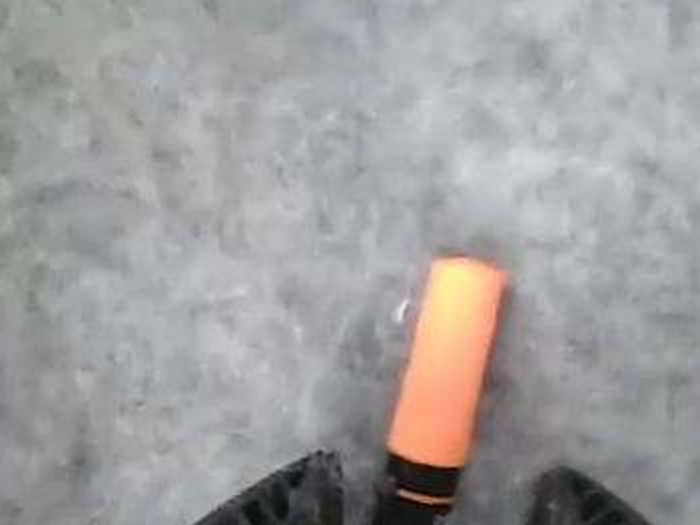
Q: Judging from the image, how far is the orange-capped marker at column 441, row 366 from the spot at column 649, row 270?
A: 0.031 m
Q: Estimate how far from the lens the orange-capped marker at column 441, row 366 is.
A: 0.112 m
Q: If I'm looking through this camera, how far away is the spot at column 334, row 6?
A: 0.121 m
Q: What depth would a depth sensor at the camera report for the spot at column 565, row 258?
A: 0.118 m
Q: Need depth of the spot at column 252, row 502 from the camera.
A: 0.109 m
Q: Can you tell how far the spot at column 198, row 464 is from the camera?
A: 0.125 m
